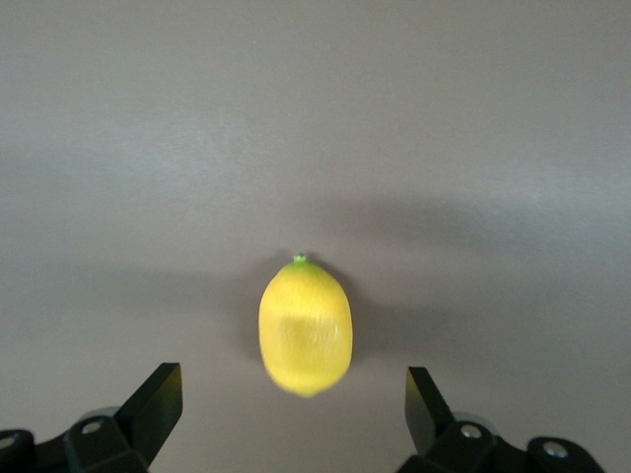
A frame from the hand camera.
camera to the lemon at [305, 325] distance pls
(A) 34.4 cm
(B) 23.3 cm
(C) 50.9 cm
B
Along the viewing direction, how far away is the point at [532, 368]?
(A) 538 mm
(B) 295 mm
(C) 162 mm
B
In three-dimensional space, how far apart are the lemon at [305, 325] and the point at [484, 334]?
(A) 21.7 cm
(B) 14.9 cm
B
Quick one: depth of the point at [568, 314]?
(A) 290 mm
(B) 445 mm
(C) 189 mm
A
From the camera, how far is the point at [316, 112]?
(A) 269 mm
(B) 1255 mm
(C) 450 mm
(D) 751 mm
A
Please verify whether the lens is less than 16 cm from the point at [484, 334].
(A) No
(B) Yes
A
